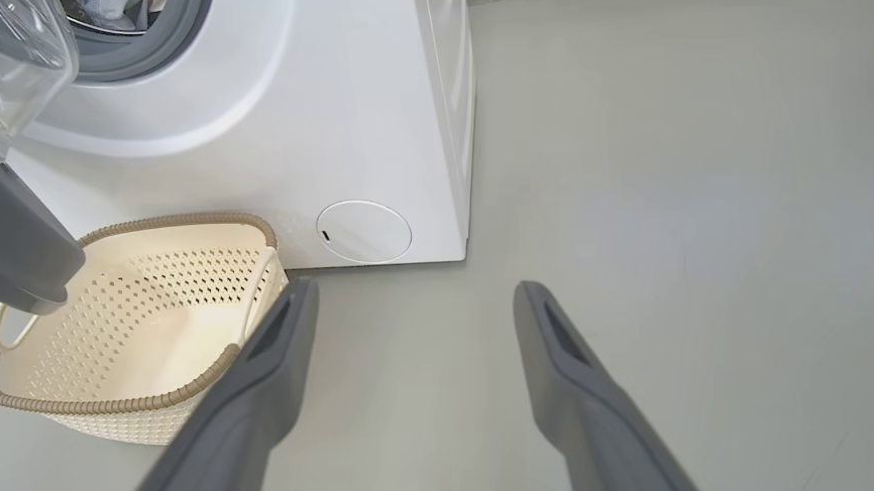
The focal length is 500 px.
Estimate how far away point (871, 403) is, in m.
0.378
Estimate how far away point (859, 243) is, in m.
0.480
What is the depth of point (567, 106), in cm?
75.8
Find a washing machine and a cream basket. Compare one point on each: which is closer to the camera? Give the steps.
Washing machine: at (335, 111), depth ≈ 43.6 cm
Cream basket: at (111, 366), depth ≈ 59.2 cm
Comparison: 43.6 < 59.2
Closer: washing machine
